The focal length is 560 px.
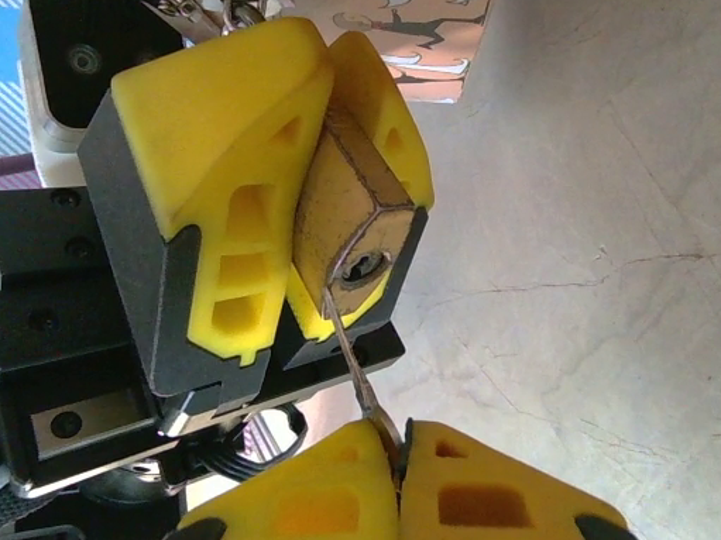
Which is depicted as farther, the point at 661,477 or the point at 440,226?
the point at 440,226

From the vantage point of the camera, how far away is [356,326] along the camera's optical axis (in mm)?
133

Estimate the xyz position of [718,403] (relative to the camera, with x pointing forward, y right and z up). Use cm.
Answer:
(14.5, 9.7, -3.6)

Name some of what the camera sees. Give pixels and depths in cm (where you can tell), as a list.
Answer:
- padlock (353, 222): 8.8 cm
- key (354, 357)
- keyhole (360, 268): 9.6 cm

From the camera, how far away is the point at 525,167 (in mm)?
215

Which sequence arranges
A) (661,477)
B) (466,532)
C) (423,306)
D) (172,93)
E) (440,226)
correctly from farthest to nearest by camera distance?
(423,306)
(440,226)
(661,477)
(172,93)
(466,532)

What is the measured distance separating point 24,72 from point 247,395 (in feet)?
0.365

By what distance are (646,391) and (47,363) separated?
163 mm

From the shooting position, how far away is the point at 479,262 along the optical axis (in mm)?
251

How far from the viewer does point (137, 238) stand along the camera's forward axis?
0.317ft

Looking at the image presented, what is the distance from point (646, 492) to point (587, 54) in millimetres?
144

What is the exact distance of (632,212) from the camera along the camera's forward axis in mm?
168

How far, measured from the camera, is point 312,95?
3.40 inches

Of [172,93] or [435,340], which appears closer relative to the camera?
[172,93]

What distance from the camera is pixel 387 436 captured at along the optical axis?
0.086m

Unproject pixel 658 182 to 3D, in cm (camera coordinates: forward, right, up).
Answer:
(15.9, 8.8, 2.6)

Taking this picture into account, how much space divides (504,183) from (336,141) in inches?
6.00

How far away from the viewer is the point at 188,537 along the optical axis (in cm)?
6.3
